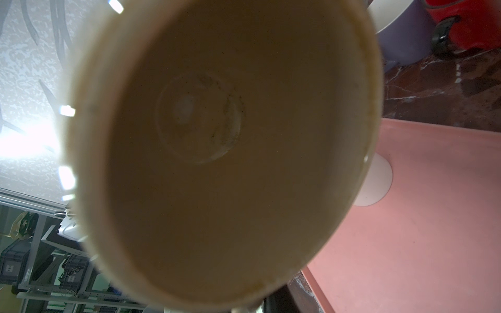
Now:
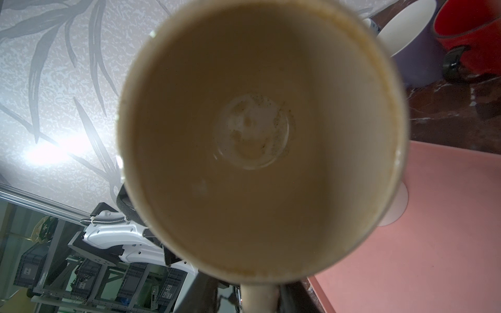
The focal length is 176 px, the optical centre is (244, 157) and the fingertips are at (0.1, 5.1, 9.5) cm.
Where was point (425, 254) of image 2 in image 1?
[407, 231]
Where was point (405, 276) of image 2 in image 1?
[387, 253]
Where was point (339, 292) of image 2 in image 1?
[325, 271]
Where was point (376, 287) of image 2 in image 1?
[360, 265]
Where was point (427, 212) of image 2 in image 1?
[410, 190]
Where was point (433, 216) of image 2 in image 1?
[415, 193]
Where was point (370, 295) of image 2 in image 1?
[354, 272]
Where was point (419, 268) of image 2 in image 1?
[401, 245]
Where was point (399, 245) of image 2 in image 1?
[382, 224]
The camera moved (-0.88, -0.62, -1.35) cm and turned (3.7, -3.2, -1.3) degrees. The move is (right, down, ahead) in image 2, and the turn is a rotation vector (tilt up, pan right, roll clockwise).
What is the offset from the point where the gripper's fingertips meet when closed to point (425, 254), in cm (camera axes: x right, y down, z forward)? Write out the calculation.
Same point in image 1: (407, 231)
Lens distortion: small
Without the rotation = (407, 231) rotated by (-3.7, 3.2, 1.3) degrees = (430, 254)
Shift in x = 430 − 425 = 5 px, too small to triangulate
Depth by eye ≈ 20.3 cm
Right of the camera ≈ 20.9 cm
Down from the camera ≈ 10.4 cm
Offset = (right, down, depth) − fingertips = (20.9, 10.4, 20.3) − (0.1, 5.1, 9.5) = (20.8, 5.3, 10.8) cm
Between the fingers? no
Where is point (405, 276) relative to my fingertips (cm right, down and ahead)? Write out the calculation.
Same point in image 1: (387, 253)
Lens distortion: small
Without the rotation = (387, 253) rotated by (-3.7, 3.2, 1.3) degrees = (408, 277)
Shift in x = 408 − 405 = 3 px, too small to triangulate
Depth by eye ≈ 21.1 cm
Right of the camera ≈ 19.3 cm
Down from the camera ≈ 13.3 cm
Offset = (right, down, depth) − fingertips = (19.3, 13.3, 21.1) − (0.1, 5.1, 9.5) = (19.2, 8.2, 11.6) cm
Between the fingers? no
